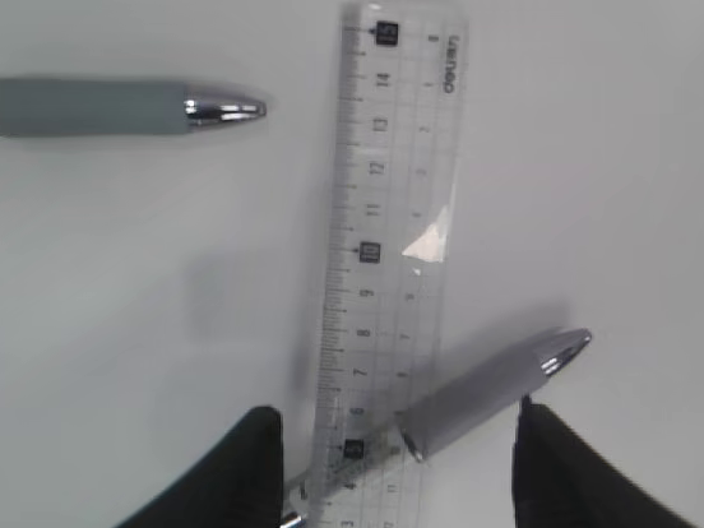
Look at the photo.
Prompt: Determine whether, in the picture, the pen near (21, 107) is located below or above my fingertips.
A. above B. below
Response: A

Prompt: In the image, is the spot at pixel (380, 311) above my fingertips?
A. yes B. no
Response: A

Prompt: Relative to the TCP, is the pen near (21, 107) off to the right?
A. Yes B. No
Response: B

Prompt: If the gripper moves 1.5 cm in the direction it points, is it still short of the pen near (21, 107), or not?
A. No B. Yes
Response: B

